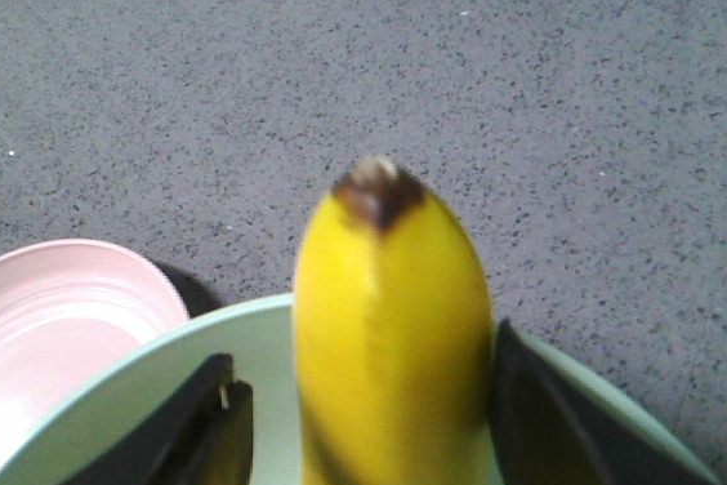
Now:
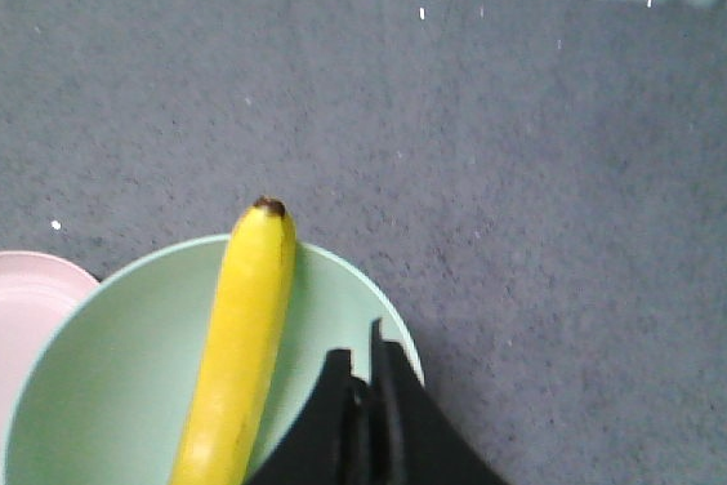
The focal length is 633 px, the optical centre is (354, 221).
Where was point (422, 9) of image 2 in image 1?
out of view
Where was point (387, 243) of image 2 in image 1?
[711, 289]
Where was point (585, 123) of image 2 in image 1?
out of view
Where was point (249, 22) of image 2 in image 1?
out of view
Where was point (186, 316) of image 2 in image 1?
[284, 427]
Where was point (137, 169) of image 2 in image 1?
[286, 120]
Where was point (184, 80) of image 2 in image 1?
out of view
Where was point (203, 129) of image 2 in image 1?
[387, 59]
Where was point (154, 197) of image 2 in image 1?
[302, 165]
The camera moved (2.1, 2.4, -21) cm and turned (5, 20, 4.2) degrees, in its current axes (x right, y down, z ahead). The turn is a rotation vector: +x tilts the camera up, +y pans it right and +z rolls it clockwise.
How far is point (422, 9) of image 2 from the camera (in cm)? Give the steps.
In image 1: out of view, so can't triangulate
Estimated depth ~ 65.1 cm
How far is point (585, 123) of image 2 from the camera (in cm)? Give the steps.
In image 1: out of view, so can't triangulate
Estimated depth ~ 54.0 cm
